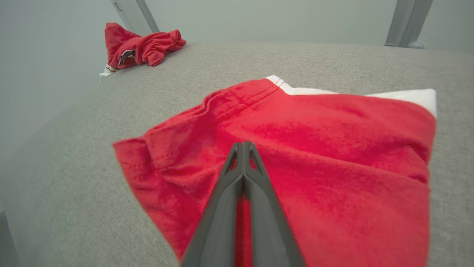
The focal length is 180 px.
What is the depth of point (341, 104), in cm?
12.7
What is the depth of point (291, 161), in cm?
11.6
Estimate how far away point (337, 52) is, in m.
0.264
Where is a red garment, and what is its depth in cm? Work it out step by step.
Pixel: (134, 49)
Edge pixels: (106, 44), (171, 51)
Span in the image = √((171 − 106)² + (51 − 44)²) = 65 px
Real span ≈ 13.6 cm
Distance = focal length × real span ÷ span in the image = 180 × 13.6 ÷ 65 = 37.7 cm
